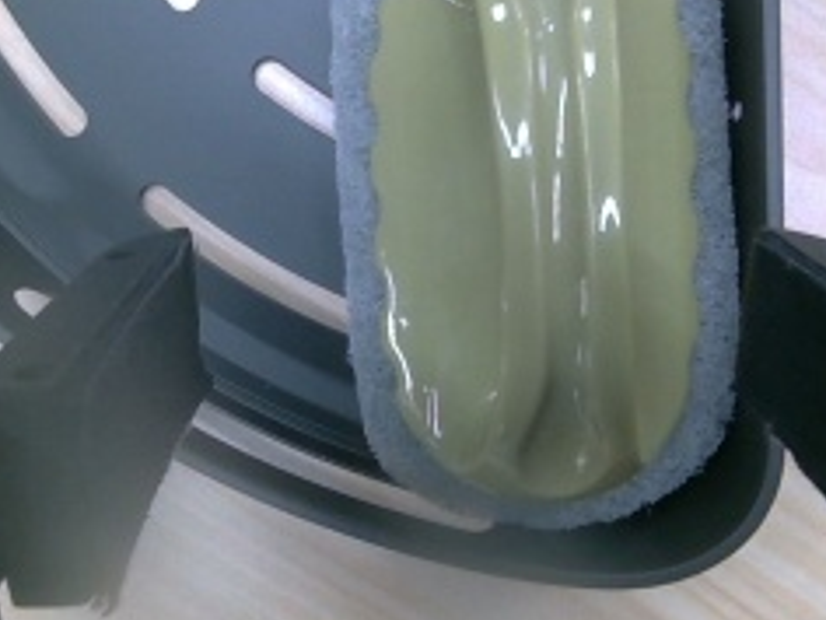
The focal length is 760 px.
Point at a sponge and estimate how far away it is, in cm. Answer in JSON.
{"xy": [544, 324], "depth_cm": 13.6}
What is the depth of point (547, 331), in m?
0.136
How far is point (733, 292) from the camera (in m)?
0.153
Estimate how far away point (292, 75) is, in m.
0.180
